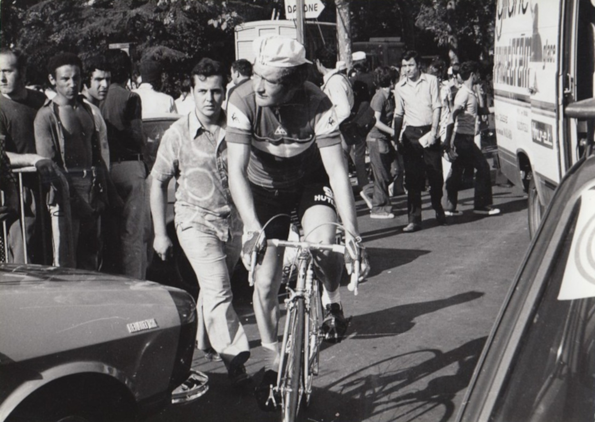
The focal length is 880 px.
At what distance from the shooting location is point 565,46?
661 centimetres

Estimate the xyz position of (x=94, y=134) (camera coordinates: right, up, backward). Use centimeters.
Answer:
(-150, 56, -645)

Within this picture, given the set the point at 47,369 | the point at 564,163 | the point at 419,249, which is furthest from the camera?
the point at 419,249

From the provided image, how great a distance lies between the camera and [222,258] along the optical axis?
512cm

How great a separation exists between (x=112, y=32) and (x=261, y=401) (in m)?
23.5

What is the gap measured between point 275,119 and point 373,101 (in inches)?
307

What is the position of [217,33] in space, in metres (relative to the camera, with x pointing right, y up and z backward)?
(-2.63, 5.86, -28.89)

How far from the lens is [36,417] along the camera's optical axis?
309 cm

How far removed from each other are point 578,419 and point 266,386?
103 inches

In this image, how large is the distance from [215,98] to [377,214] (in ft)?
21.2

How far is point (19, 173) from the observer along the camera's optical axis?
5.72m

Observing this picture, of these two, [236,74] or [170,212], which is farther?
[236,74]

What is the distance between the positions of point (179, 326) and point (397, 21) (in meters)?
45.8

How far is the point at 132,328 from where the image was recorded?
11.4 ft

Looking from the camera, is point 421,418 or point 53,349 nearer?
point 53,349

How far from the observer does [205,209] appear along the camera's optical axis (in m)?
5.14

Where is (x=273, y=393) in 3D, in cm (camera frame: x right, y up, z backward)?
(-11, -85, -408)

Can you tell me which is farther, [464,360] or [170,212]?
[170,212]

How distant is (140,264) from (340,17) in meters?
12.2

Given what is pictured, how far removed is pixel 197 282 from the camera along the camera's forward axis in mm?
7238

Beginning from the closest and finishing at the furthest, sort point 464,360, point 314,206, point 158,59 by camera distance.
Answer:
point 314,206 → point 464,360 → point 158,59

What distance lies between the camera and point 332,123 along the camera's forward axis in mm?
4375

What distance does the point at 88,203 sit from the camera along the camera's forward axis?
626 cm
